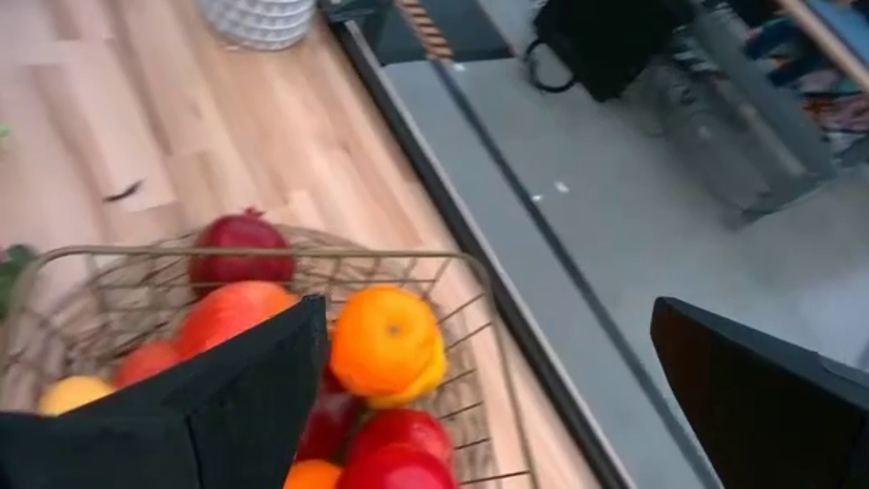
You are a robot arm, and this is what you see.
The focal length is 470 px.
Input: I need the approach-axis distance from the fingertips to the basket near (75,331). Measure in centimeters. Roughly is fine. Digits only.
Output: 19
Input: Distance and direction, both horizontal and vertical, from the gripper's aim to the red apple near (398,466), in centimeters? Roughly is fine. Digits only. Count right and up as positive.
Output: -4, -16
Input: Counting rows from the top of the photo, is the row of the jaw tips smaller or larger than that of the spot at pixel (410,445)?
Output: smaller
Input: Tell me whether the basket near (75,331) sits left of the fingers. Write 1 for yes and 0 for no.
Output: 1
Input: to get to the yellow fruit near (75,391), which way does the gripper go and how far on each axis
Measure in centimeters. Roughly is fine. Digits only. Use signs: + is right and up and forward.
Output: -21, -11, 10
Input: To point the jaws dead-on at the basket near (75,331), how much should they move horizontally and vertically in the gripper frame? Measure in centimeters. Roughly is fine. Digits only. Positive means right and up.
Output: -29, -13
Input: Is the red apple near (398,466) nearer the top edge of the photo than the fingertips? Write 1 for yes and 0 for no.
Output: 0
